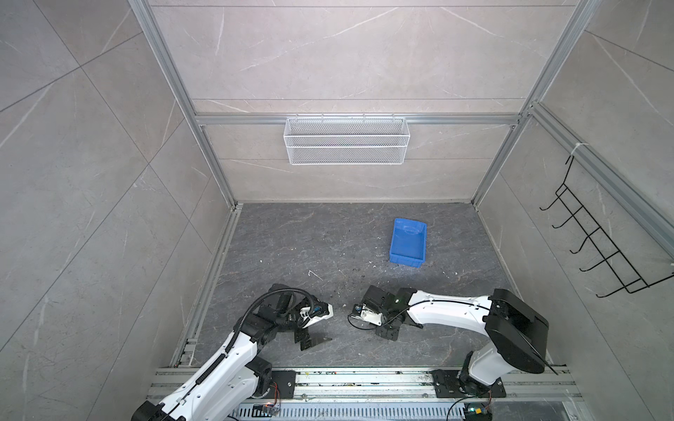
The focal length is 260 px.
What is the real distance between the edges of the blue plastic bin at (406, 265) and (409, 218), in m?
0.22
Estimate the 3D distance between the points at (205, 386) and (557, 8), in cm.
125.9
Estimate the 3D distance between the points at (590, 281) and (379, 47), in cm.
90.9
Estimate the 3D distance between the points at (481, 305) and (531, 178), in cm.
70.4
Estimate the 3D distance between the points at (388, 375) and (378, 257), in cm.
41.7
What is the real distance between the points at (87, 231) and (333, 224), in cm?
78.6
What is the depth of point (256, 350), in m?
0.56
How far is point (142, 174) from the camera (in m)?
0.72
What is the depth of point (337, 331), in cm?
85.0
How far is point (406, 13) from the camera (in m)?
0.72
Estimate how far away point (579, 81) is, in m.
0.75
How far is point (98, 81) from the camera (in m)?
0.59
